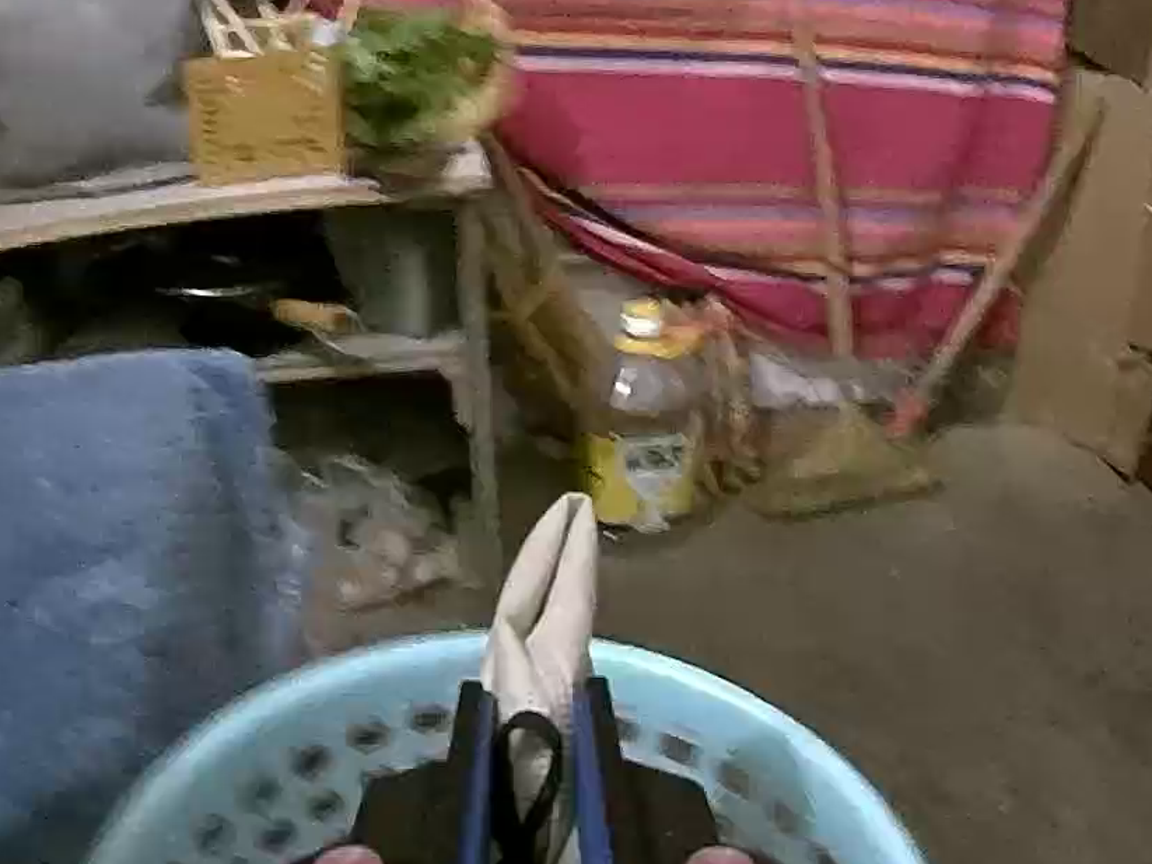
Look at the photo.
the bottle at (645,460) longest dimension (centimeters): 32
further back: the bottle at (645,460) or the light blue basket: bottle
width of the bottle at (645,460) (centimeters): 14
